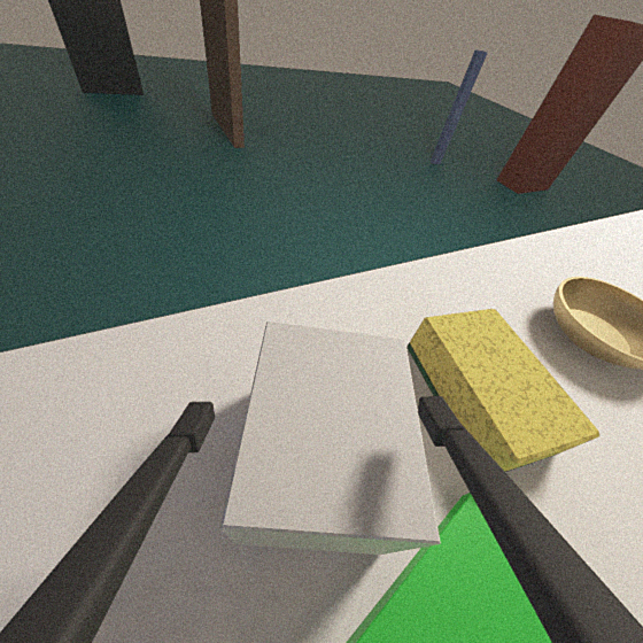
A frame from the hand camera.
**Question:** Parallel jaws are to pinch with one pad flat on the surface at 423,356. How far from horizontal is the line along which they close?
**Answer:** 1°

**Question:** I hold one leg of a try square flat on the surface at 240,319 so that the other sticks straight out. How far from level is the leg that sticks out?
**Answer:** 90°

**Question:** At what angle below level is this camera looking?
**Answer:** 49°

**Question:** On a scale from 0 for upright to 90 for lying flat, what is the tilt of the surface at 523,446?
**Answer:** 90°

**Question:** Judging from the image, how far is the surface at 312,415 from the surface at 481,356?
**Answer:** 136 millimeters

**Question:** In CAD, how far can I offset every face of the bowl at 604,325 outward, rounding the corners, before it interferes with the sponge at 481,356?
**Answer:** 75 millimeters

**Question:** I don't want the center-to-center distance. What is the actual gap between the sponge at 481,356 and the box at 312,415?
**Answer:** 47 millimeters

